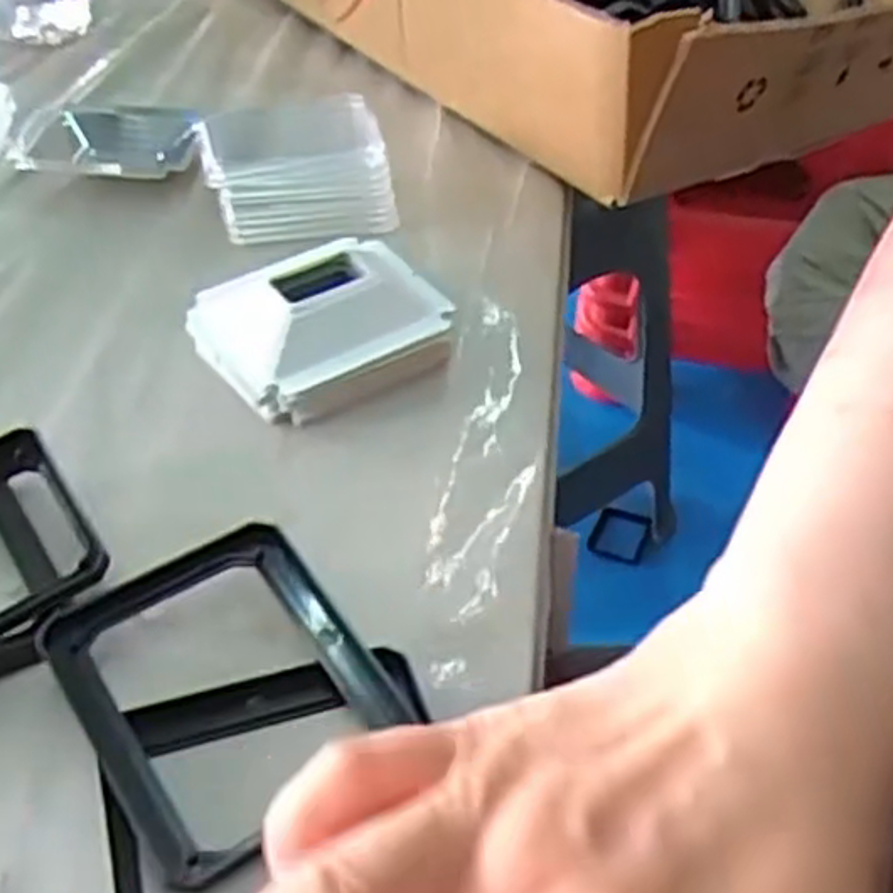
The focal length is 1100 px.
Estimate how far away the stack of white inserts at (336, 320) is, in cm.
38.2
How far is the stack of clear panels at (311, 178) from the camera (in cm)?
45.8
